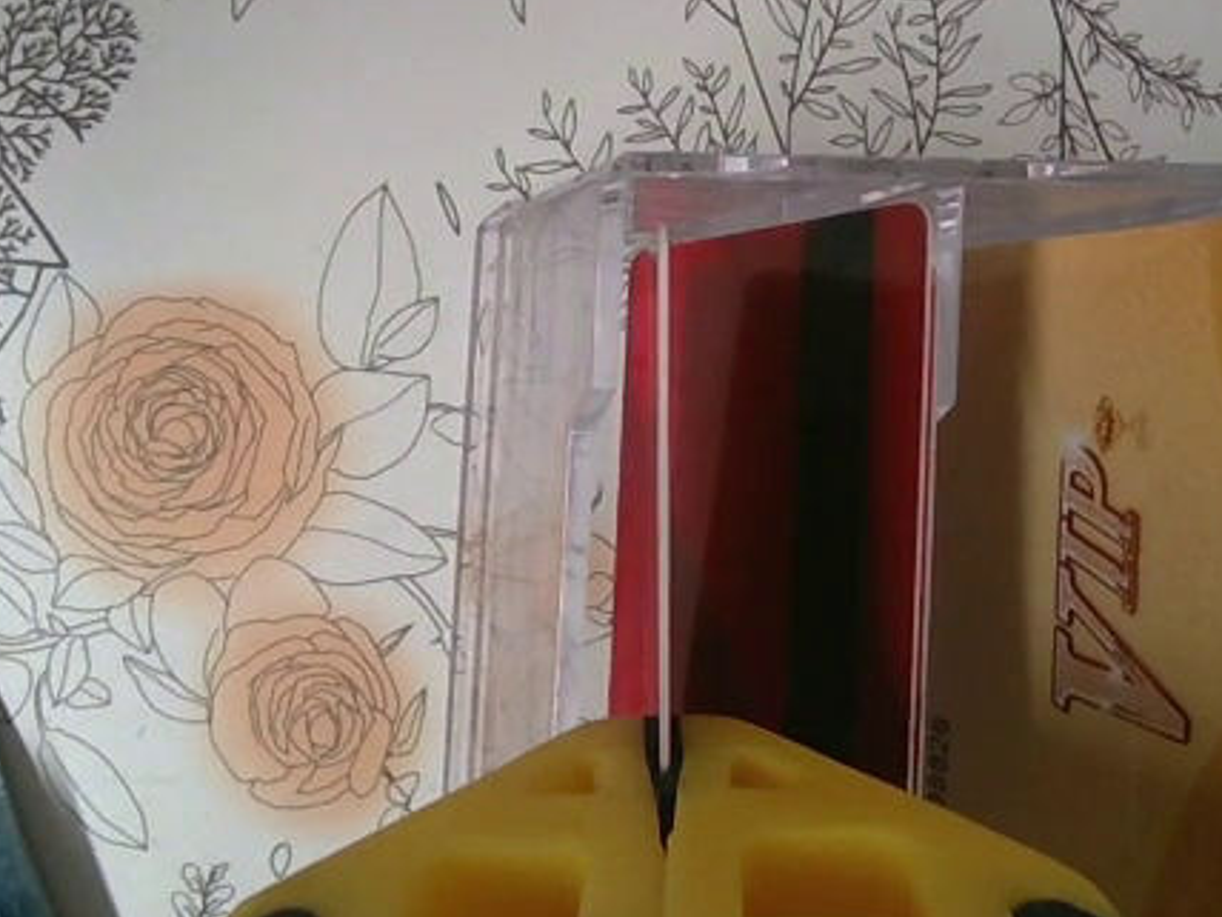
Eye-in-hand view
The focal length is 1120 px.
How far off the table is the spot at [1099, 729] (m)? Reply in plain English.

It's 0.042m up.

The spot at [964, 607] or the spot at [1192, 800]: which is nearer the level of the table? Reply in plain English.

The spot at [964, 607] is lower.

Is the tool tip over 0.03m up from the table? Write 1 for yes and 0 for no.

1

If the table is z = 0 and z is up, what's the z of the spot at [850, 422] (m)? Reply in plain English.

Its height is 0.050m.

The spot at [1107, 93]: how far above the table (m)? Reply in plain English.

Its height is 0.000m.

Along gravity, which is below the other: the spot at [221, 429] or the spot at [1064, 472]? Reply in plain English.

It's the spot at [221, 429].

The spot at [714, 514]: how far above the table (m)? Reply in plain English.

Its height is 0.048m.

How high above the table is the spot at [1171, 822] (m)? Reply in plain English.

It's 0.049m up.

